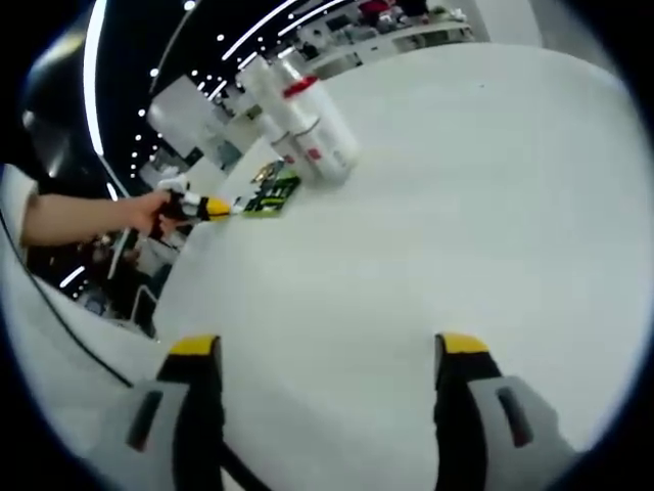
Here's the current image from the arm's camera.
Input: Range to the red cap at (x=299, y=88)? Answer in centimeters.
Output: 18.3 cm
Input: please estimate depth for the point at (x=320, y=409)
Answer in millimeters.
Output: 123 mm
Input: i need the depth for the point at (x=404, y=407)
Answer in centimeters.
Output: 9.9 cm
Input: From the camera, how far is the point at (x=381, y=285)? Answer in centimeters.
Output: 15.8 cm
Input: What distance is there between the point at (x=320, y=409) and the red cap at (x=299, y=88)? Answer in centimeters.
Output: 29.4 cm
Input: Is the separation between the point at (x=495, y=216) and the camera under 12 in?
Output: yes
